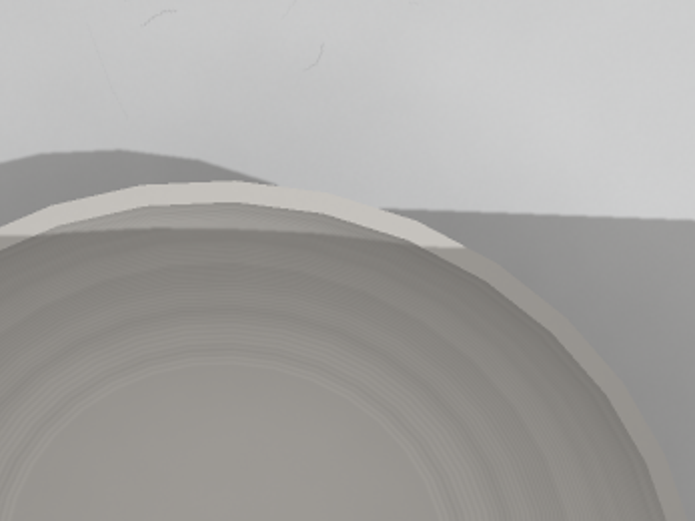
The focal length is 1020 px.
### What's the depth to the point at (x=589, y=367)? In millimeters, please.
155 mm

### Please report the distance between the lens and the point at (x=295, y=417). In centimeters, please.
18.5 cm

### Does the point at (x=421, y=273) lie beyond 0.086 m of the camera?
Yes

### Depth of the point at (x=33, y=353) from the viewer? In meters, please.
0.171 m

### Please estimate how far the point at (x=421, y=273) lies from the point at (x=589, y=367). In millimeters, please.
29 mm

